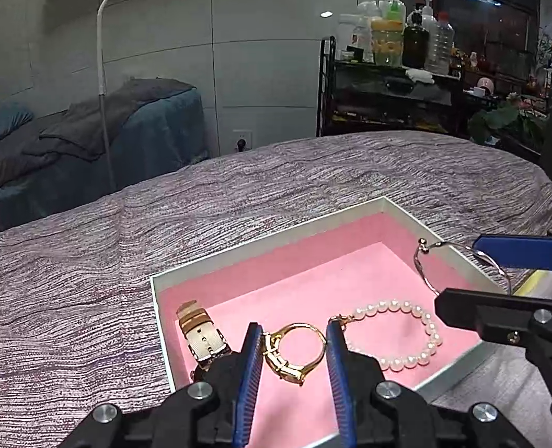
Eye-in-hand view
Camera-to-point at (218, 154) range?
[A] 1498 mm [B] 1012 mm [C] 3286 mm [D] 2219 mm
[A] 1498 mm
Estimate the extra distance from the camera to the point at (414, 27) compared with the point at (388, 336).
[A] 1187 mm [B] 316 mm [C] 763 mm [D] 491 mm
[D] 491 mm
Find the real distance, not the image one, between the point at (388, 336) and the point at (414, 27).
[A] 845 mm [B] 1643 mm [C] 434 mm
[A] 845 mm
